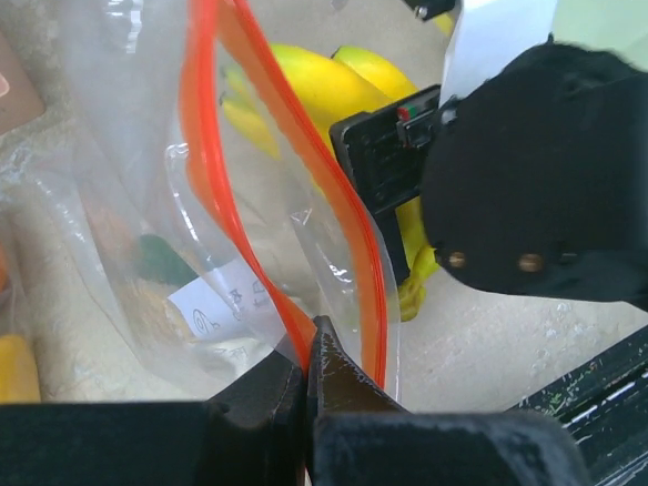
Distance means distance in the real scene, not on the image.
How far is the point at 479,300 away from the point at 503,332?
35 millimetres

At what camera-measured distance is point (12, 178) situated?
334mm

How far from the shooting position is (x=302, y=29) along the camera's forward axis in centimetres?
35.4

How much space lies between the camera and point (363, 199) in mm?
207

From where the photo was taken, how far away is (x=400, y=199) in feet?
0.709

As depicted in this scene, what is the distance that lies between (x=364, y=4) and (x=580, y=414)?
0.393m

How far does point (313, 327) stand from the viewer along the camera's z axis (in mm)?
131

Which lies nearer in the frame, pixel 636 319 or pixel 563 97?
pixel 563 97

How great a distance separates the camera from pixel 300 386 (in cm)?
8.7

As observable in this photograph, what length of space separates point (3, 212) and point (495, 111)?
364 millimetres

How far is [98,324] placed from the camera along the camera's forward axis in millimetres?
335

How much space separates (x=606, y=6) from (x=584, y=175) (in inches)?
15.40

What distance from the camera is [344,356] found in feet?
0.339

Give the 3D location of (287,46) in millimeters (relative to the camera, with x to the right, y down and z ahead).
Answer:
(-29, -160, 353)

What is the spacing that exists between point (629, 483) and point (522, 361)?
0.142m

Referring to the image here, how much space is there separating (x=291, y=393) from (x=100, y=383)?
0.313 meters

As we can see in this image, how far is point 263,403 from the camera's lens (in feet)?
0.251

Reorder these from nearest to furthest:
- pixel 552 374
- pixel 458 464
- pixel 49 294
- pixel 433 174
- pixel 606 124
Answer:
pixel 458 464, pixel 606 124, pixel 433 174, pixel 49 294, pixel 552 374

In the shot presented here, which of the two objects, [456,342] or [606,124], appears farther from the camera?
[456,342]

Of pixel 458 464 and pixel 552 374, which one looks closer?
pixel 458 464

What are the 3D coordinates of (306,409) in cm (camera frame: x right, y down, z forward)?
(-0.3, 2.8, 7.2)

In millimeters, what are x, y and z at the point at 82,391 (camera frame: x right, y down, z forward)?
(-186, 115, 333)

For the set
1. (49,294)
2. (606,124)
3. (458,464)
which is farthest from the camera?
(49,294)
